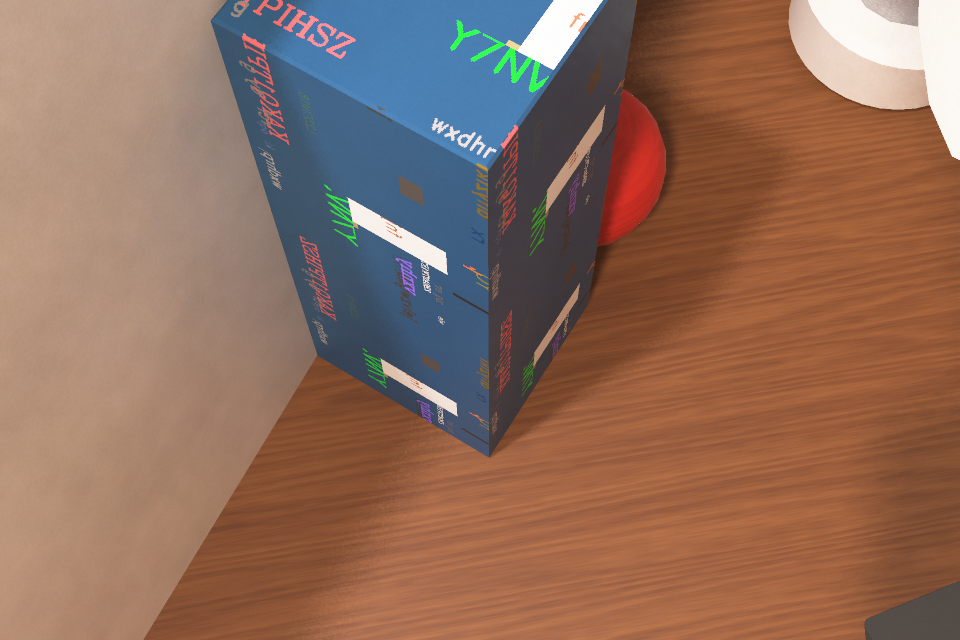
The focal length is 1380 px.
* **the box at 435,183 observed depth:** 31 centimeters
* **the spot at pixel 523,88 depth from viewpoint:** 29 centimeters
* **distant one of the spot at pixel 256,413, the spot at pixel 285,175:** The spot at pixel 256,413
